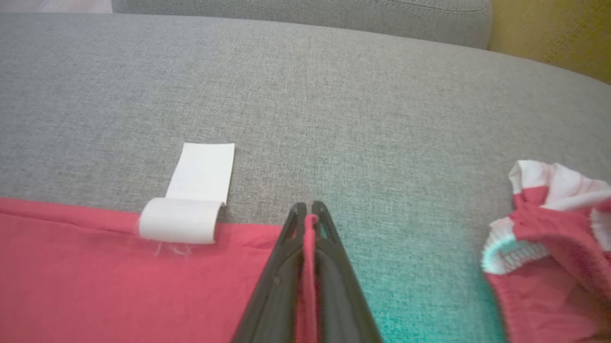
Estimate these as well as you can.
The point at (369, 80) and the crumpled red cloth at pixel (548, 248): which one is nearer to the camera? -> the crumpled red cloth at pixel (548, 248)
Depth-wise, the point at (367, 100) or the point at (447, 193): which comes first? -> the point at (447, 193)
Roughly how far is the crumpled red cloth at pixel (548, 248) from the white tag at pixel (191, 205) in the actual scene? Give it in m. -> 0.146 m
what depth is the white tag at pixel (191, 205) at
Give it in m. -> 0.090 m
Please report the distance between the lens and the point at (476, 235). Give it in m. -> 0.107 m
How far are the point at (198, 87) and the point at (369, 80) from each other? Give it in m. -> 0.107 m
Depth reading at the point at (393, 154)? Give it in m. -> 0.124 m
